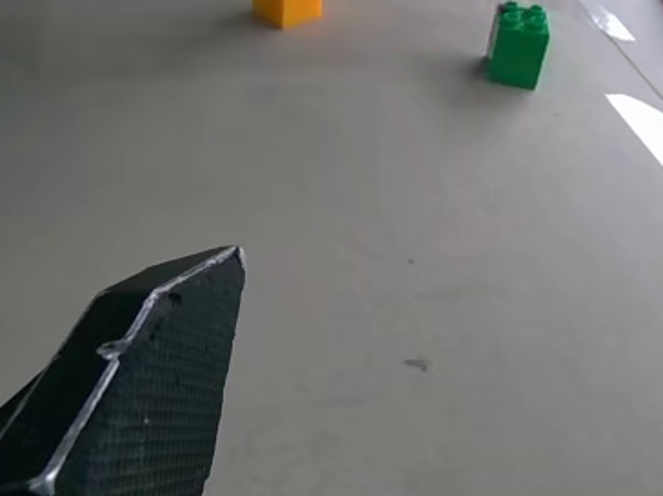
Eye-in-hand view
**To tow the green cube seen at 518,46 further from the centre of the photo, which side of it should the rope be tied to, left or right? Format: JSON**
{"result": "right"}

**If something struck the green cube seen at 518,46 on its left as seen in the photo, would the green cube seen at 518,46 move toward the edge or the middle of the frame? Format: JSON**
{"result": "the edge"}

